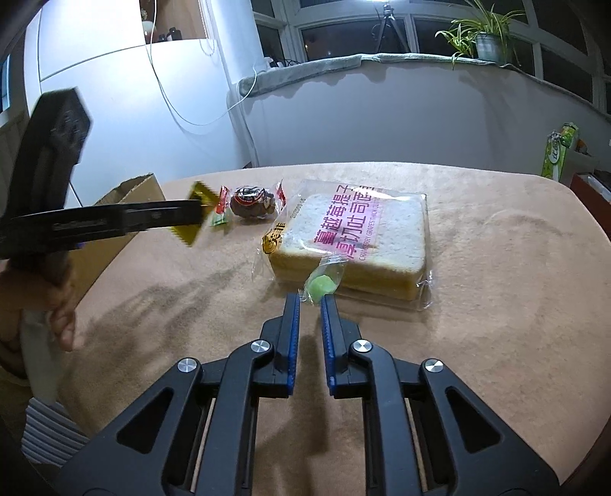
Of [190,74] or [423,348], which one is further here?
[190,74]

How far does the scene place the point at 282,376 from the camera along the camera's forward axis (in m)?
0.069

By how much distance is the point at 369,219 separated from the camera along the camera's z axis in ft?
0.519

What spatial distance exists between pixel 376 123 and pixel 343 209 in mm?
596

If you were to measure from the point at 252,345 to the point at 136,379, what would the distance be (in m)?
0.130

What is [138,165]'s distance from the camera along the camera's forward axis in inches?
17.02

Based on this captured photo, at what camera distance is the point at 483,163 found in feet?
1.858

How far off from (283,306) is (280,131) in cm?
72.6

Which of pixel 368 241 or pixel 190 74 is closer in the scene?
pixel 368 241

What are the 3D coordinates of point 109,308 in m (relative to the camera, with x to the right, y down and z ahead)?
(-0.212, 0.073, 0.180)

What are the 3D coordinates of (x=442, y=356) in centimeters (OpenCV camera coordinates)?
(7.5, 6.4, 10.3)

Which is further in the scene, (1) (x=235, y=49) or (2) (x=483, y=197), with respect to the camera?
(1) (x=235, y=49)

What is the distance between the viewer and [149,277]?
0.209 metres

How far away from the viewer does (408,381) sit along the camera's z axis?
0.063 m

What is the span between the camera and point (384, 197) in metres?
0.171

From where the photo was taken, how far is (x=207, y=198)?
0.174 m

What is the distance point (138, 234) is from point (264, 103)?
615mm

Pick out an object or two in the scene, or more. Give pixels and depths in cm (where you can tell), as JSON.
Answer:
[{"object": "open cardboard box", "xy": [130, 195], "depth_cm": 27.9}, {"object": "packaged sliced bread", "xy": [355, 243], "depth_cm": 14.6}, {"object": "clear wrapper", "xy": [323, 284]}, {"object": "gold wrapper", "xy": [191, 229], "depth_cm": 16.8}]
